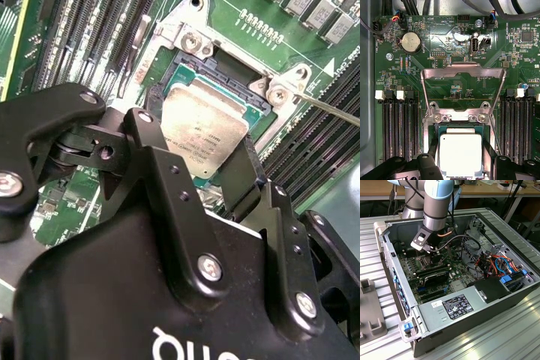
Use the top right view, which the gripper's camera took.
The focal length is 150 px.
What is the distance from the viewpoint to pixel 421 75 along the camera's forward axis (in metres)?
0.157

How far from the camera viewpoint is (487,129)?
0.156 meters

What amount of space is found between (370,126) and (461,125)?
9.4 centimetres

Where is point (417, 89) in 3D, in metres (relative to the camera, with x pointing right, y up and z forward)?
(-0.034, 0.000, 0.158)

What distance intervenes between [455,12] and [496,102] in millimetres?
111

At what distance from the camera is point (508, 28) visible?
0.158 m

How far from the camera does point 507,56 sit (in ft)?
0.519

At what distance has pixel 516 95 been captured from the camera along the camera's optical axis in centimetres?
14.1

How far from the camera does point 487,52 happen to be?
0.159 meters

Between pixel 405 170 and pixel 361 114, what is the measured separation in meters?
0.077

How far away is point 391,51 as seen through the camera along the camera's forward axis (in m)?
0.159

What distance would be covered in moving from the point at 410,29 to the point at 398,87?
63 millimetres

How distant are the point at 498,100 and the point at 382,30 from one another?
5.36 inches

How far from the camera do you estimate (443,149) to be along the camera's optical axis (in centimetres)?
14.4

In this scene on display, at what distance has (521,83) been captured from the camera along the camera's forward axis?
6.22 inches

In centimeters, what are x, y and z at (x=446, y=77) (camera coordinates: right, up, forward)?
(-0.4, 1.4, 15.8)

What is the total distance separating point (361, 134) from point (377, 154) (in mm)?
34

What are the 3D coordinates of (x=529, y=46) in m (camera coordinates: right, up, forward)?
(0.085, 0.046, 0.158)
